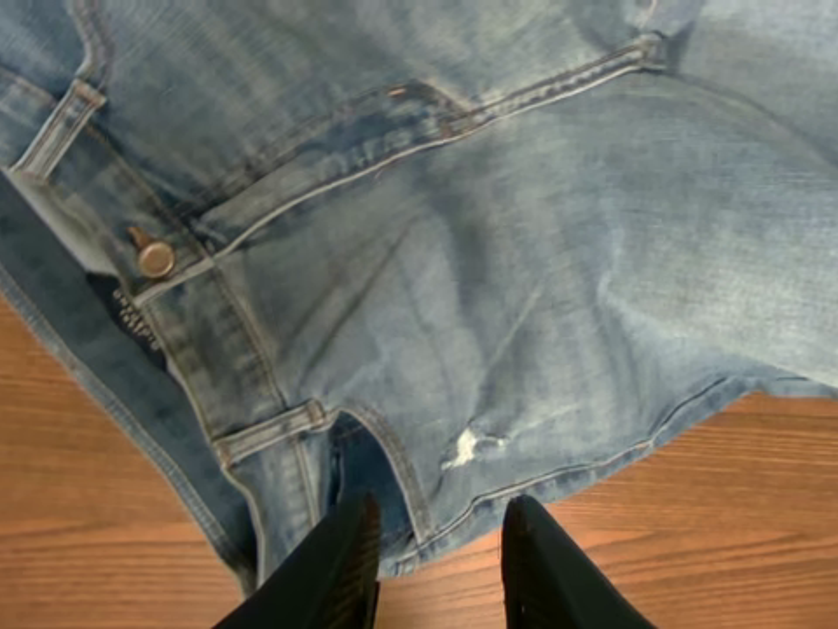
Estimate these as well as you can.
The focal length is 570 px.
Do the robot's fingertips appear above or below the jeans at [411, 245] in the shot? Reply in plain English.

In the shot, the robot's fingertips are below the jeans at [411, 245].

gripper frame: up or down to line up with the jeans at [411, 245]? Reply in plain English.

In the tool frame, the vertical direction toward the jeans at [411, 245] is down.

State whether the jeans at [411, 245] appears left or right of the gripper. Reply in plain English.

With respect to the fingers, the jeans at [411, 245] is located on the left.

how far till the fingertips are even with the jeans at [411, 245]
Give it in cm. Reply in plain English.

The forward offset of the jeans at [411, 245] from the gripper's fingertips along the gripper's axis is 20.0 cm.

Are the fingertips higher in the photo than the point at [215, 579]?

Yes.

